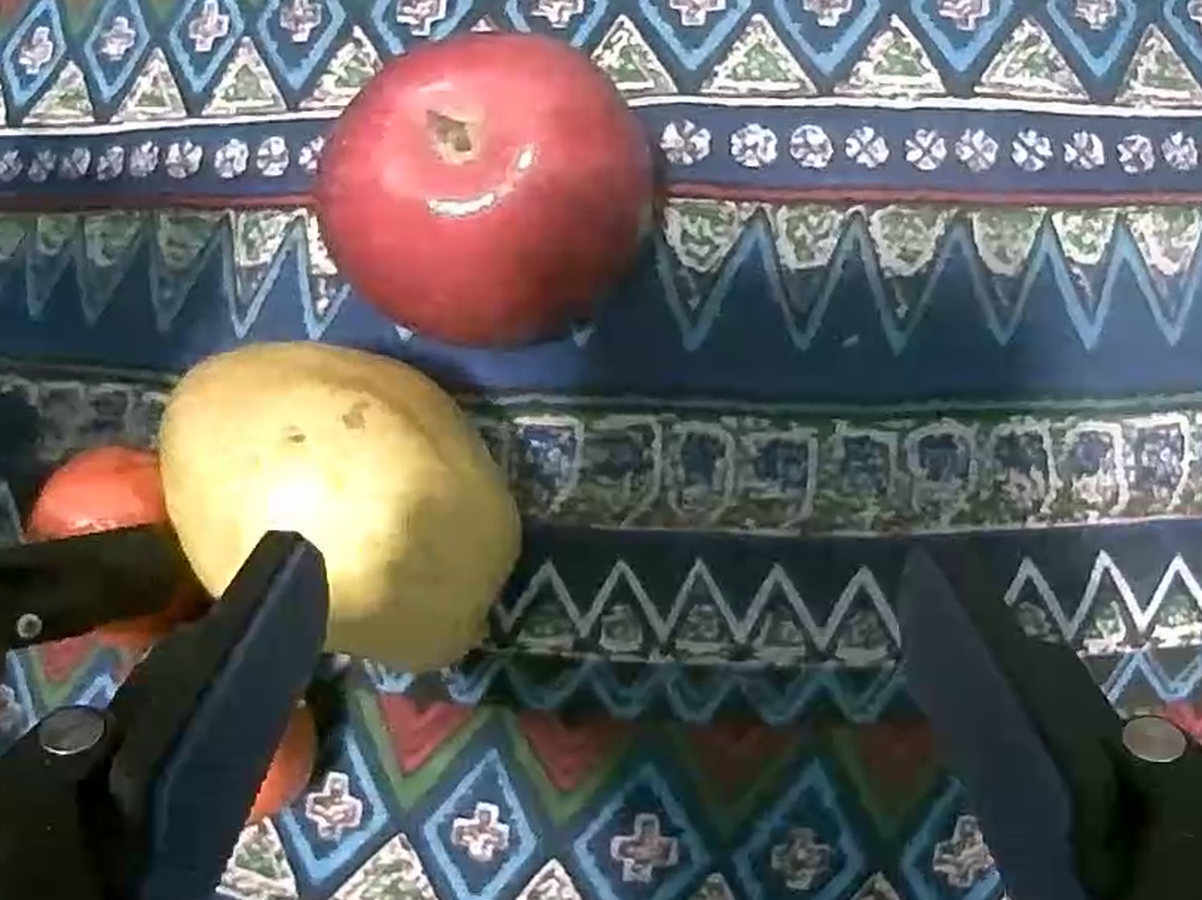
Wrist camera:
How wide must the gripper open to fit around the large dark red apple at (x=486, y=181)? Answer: It measures about 6.5cm.
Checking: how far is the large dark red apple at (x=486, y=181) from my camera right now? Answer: Somewhere near 16.8cm.
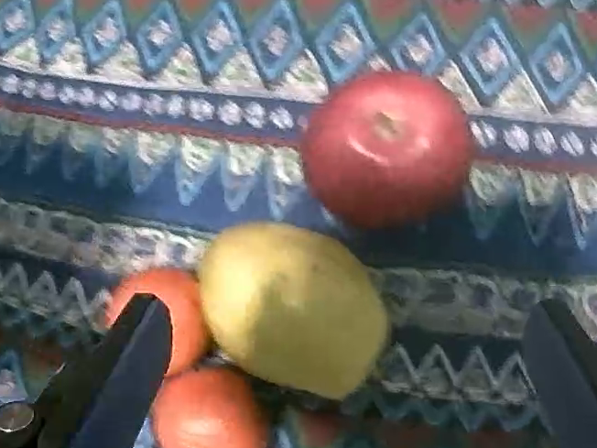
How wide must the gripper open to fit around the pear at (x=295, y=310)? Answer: It measures about 7.5cm.
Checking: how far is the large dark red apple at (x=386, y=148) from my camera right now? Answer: Somewhere near 21.0cm.
